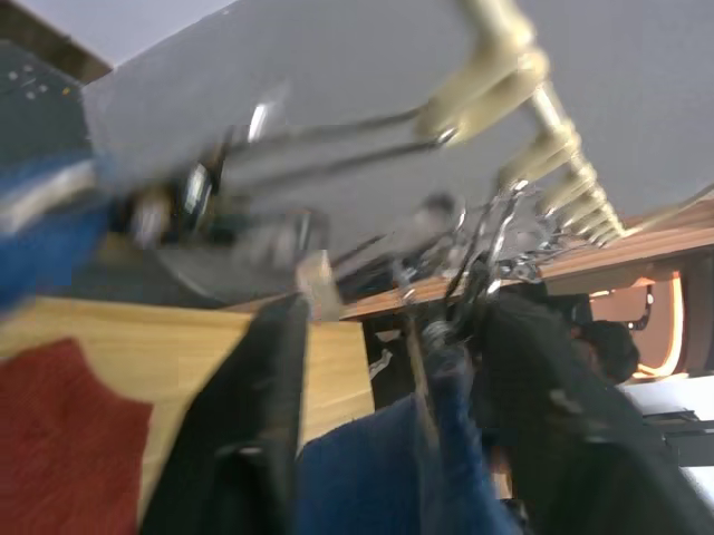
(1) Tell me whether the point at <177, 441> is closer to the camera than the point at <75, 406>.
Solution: yes
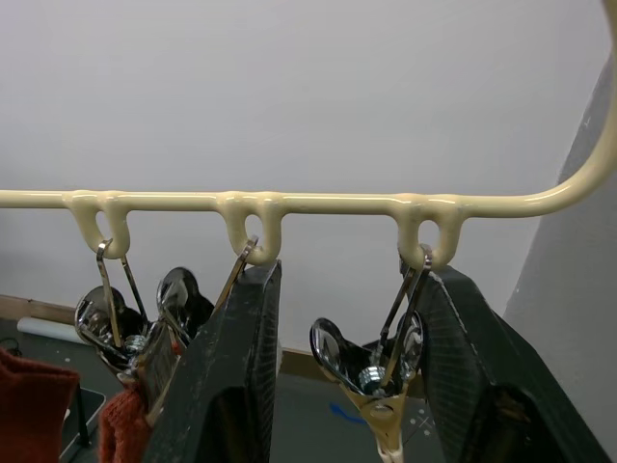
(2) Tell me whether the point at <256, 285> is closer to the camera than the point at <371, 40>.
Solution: yes
